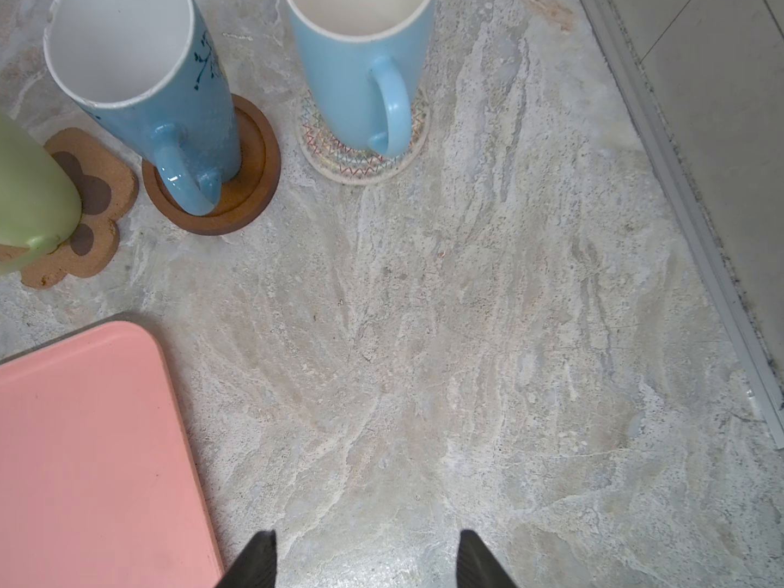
> offset fingertips→the light blue cup at column 131, row 54, gripper frame, all three axes
Tell me briefly.
That's 13.5 centimeters to the left, 13.5 centimeters up and 21.7 centimeters forward.
> What do the fingertips have to move, sideways, up/down and forward/back, to reach the wooden disc at column 247, row 192? Tell me briefly.
8.2 centimeters to the left, 5.7 centimeters up and 24.4 centimeters forward, gripper frame.
> Does the paw coaster at column 102, row 176 lie left or right of the jaws? Tell me briefly.
That's left.
> From the fingertips, how far forward (along the gripper axis) is the paw coaster at column 102, row 176? Tell me briefly.
Estimated 26.5 centimeters.
> For alignment with the paw coaster at column 102, row 176, how much vertical motion in the tool frame does the gripper need? Tell me briefly.
It's 6.7 centimeters up.
